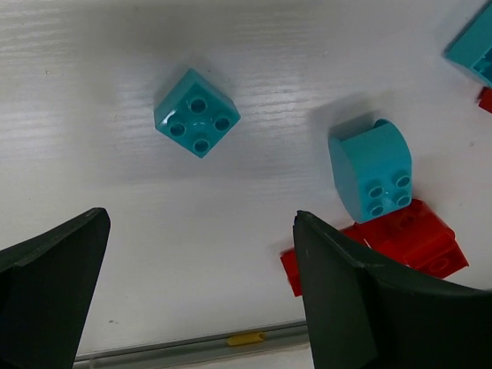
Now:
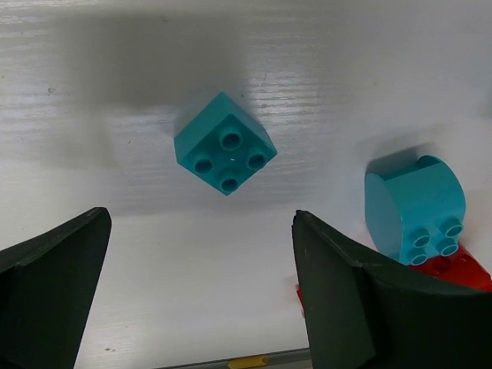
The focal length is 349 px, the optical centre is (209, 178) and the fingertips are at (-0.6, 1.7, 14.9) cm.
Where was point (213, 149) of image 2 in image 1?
[184, 115]
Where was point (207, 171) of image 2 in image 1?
[181, 134]
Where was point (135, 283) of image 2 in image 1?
[132, 252]
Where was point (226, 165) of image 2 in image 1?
[196, 129]
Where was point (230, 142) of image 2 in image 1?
[198, 108]
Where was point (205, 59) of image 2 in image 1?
[175, 40]
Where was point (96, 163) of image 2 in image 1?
[89, 135]
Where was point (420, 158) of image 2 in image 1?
[376, 122]
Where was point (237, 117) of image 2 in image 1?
[202, 86]
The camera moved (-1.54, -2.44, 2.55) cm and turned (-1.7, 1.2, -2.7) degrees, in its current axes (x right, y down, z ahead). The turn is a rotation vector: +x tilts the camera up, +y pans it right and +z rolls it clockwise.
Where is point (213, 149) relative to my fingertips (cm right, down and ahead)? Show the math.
In image 1: (184, 115)
Lens distortion: small
Without the rotation = (184, 115) rotated by (1.7, -1.2, 2.7) degrees = (180, 103)
Parallax in y = 103 - 149 = -46 px
Pixels from centre = 103 - 178 = -75 px
Depth = (focal length * move down - pixels from centre * move ahead) / parallax = (349 * (-2.44) - (-75) * 2.55) / (-46) = (-851.56 - (-191.25)) / (-46) = -660.31 / (-46) = 14.4 cm
Right of the camera = (x - centre x) * depth / focal length = (213 - 209) * 14.4 / 349 = 0.2 cm
Down from the camera = (y - centre y) * depth / focal length = (149 - 178) * 14.4 / 349 = -1.2 cm
From the fingertips = (right, down, depth) - fingertips = (0.2, -1.2, 14.4) - (-0.6, 1.7, 14.9) = (0.8, -2.9, -0.5) cm
Between the fingers? no
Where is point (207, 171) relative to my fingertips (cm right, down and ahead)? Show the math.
In image 1: (181, 134)
Lens distortion: small
Without the rotation = (181, 134) rotated by (1.7, -1.2, 2.7) degrees = (176, 122)
Parallax in y = 122 - 171 = -49 px
Pixels from centre = 122 - 178 = -56 px
Depth = (focal length * move down - pixels from centre * move ahead) / parallax = (349 * (-2.44) - (-56) * 2.55) / (-49) = (-851.56 - (-142.8)) / (-49) = -708.76 / (-49) = 14.5 cm
Right of the camera = (x - centre x) * depth / focal length = (207 - 209) * 14.5 / 349 = -0.1 cm
Down from the camera = (y - centre y) * depth / focal length = (171 - 178) * 14.5 / 349 = -0.3 cm
From the fingertips = (right, down, depth) - fingertips = (-0.1, -0.3, 14.5) - (-0.6, 1.7, 14.9) = (0.5, -2.0, -0.4) cm
Between the fingers? maybe
